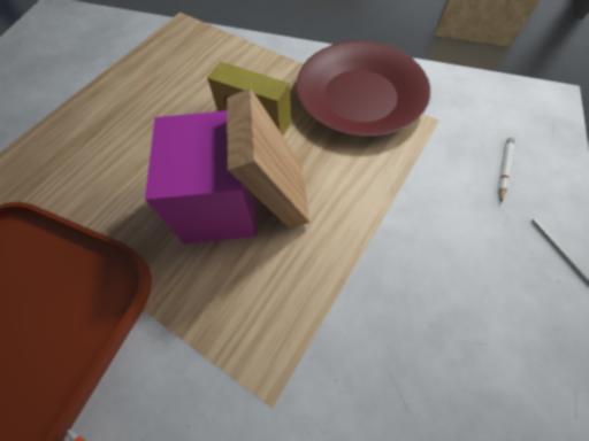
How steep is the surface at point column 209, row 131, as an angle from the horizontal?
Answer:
about 0 degrees
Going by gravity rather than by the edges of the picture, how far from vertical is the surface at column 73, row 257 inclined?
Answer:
about 90 degrees
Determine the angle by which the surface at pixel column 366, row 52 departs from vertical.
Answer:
about 63 degrees
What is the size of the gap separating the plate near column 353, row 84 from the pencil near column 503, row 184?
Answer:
about 3.7 in
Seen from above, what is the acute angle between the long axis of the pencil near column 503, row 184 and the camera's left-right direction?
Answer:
about 68 degrees
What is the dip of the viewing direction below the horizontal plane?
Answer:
about 64 degrees
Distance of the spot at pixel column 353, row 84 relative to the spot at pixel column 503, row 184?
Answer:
about 8.1 in
